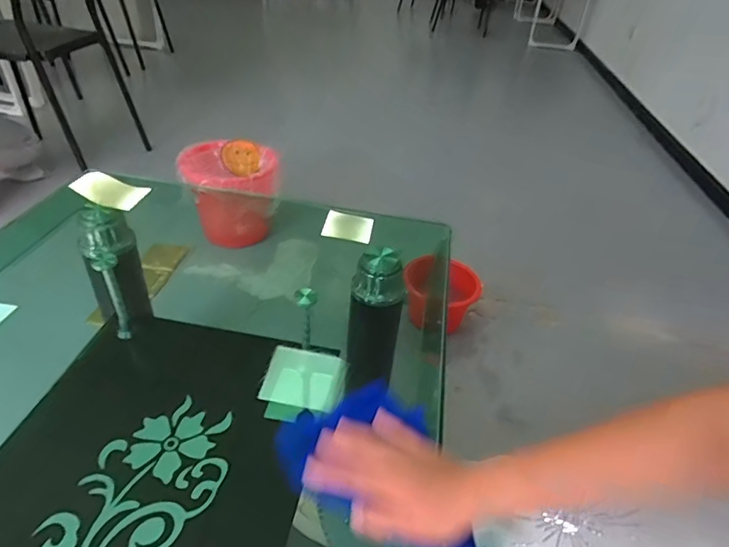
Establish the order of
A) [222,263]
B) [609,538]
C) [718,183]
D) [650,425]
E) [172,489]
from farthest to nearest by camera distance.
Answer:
[718,183] > [222,263] > [172,489] > [609,538] > [650,425]

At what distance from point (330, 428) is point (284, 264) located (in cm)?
103.3

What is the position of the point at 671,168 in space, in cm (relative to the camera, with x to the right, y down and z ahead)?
(128.0, -43.6, 196.3)

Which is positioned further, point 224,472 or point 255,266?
point 255,266

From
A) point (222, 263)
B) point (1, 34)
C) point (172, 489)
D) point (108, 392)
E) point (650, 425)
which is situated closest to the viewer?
point (650, 425)

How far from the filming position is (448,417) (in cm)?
105.4

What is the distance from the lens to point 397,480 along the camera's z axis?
43.5 cm

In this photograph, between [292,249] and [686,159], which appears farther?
[686,159]

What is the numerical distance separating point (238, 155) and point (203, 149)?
109 millimetres

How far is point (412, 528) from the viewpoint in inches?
16.14

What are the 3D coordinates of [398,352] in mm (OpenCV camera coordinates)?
(80, 183, 1090)

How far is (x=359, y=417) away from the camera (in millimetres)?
501

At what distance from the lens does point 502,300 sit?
1.384 m

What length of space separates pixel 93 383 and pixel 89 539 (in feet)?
1.066

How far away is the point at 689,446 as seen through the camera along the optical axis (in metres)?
0.337

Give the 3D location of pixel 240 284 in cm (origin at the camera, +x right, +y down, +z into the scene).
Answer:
(-36.0, 3.2, 137.0)

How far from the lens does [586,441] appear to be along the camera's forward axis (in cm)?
38.1

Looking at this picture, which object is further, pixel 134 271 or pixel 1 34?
pixel 1 34

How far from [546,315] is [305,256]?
760 mm

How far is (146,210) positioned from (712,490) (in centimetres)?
191.3

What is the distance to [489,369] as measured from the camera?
1186 millimetres

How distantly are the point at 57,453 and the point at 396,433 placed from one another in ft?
1.929

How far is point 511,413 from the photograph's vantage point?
3.573 ft
